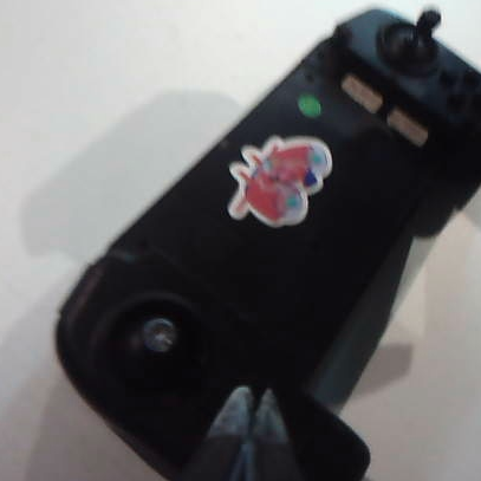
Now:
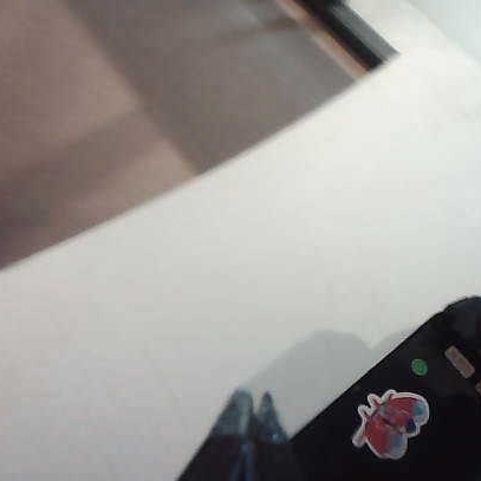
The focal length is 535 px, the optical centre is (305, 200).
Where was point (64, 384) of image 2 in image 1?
out of view
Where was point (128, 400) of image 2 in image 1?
out of view
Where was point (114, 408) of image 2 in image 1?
out of view
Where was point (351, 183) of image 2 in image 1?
out of view
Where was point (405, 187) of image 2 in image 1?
out of view
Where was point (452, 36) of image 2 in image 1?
out of view
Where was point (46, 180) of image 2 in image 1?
out of view
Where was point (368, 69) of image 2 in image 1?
out of view
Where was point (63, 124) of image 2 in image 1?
out of view
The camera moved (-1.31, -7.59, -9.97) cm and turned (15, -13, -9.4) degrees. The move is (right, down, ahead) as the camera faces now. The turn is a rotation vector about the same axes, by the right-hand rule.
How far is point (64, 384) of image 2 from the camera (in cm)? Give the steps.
Same point in image 1: out of view, so can't triangulate
Depth ≈ 29.3 cm
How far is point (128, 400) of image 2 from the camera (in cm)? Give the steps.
Same point in image 1: out of view, so can't triangulate
Depth ≈ 29.8 cm
